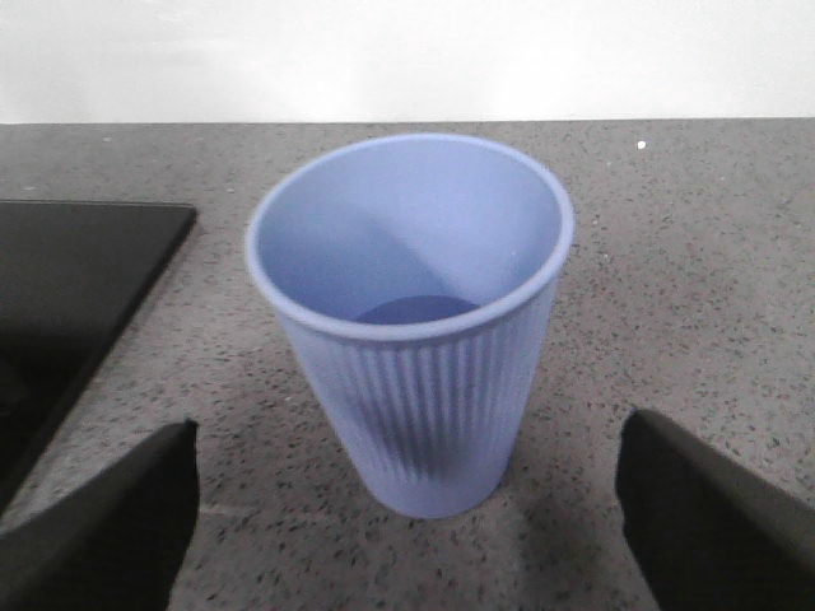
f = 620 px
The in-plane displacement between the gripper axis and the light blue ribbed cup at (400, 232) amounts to 3 mm left and 19 mm up.
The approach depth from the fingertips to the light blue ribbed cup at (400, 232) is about 93 mm.
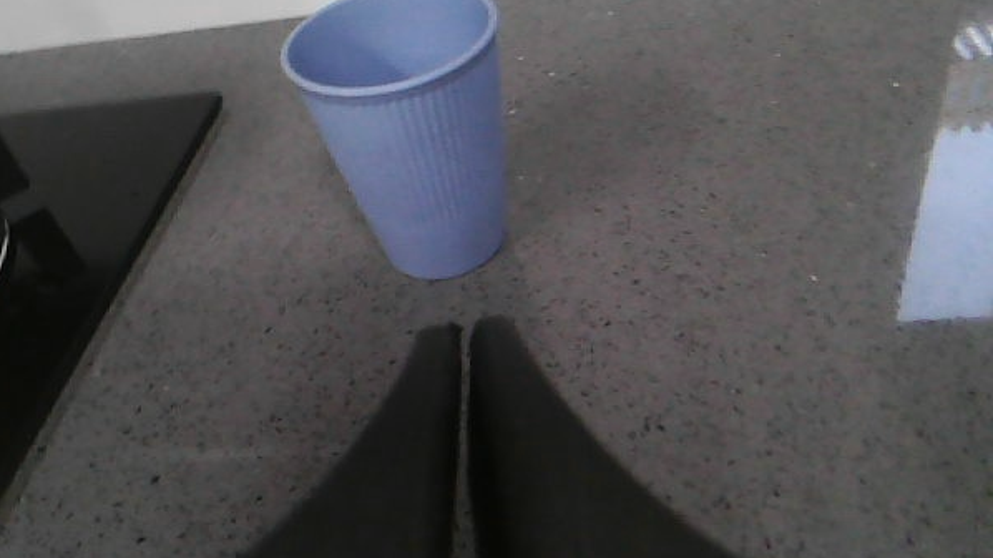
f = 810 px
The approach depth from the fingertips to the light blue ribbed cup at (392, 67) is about 240 mm.
